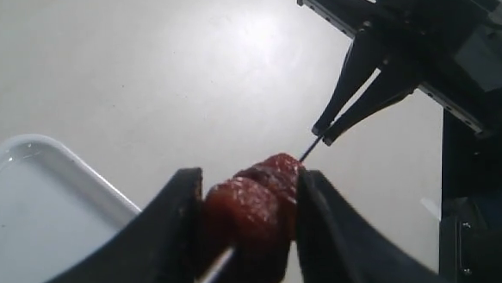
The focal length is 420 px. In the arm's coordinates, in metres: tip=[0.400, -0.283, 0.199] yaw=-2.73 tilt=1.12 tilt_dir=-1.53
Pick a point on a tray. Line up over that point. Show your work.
Tray: pixel (46, 210)
Spot straight below the gripper: (254, 200)
Gap right in the image ≈ -0.010 m
Gap up in the image ≈ 0.060 m (measured in the arm's xy plane; from this camera angle, the point appears below the landing spot)
Image right, in the arm's axes = (cos(yaw), sin(yaw)) = (cos(-2.73), sin(-2.73)) = (-0.916, -0.400)
Image up, in the arm's axes = (-sin(yaw), cos(yaw)) = (0.400, -0.916)
Move = gap right × image right + gap up × image up = -0.010 × (-0.916, -0.400) + 0.060 × (0.400, -0.916) = (0.033, -0.051) m
New position = tip + move = (0.400, -0.283) + (0.033, -0.051) = (0.433, -0.334) m
Length of the move = √(0.033² + (-0.051)²) = 0.061 m
Lined up already (within 0.02 m)? 0.061 ≥ 0.02, so no
